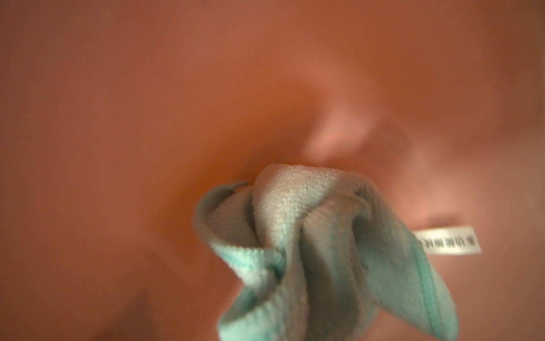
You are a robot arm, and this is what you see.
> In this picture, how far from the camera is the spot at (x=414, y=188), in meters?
Approximately 0.127 m.
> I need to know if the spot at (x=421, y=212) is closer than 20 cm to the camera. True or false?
true
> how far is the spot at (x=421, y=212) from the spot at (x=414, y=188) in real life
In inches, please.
The distance is about 0.7 in.
